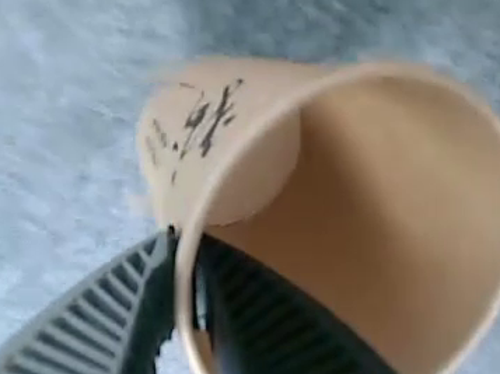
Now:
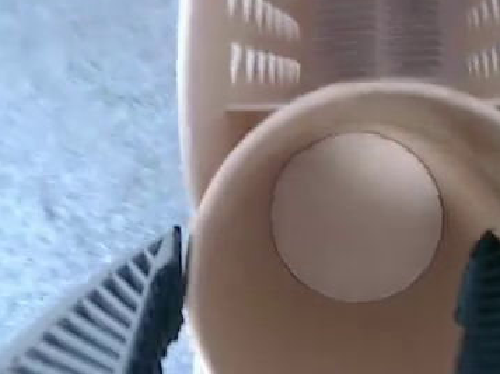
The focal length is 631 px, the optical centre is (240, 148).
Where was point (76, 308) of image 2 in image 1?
on the gripper
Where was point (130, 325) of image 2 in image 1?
on the gripper
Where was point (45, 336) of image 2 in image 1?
on the gripper
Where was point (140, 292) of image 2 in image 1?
on the gripper
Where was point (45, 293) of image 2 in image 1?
out of view
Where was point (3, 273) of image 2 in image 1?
out of view
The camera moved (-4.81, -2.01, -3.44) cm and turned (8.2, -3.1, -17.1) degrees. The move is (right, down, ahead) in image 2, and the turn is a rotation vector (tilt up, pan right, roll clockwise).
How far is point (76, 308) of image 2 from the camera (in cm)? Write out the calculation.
Same point in image 1: it moves with the camera, so can't triangulate
Estimated depth ≈ 10.4 cm
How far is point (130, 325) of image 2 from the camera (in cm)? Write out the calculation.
Same point in image 1: it moves with the camera, so can't triangulate
Estimated depth ≈ 10.0 cm
